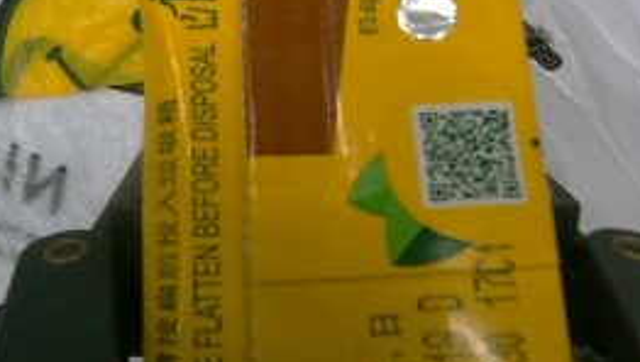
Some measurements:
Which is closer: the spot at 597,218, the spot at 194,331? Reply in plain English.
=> It looks like the spot at 194,331 is nearer.
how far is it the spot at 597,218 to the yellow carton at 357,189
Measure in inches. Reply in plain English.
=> Looks like 4.4 in.
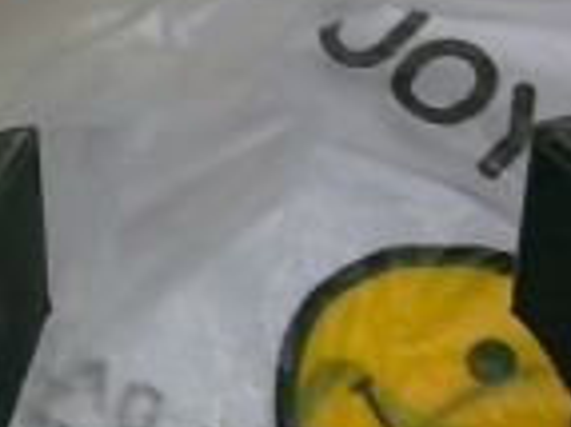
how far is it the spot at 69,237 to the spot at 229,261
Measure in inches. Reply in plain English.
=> Looks like 1.7 in.
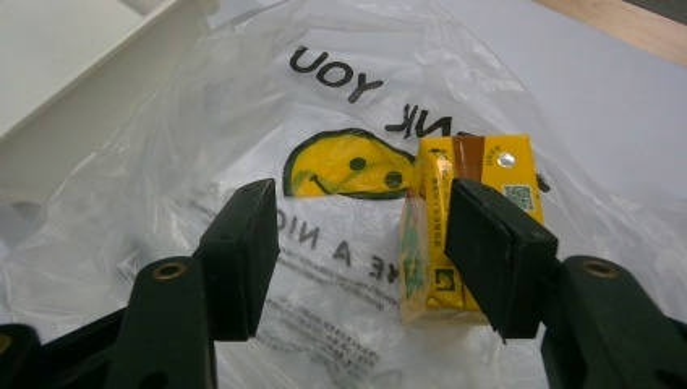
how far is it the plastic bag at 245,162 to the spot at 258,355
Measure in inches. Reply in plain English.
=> Looks like 5.0 in.
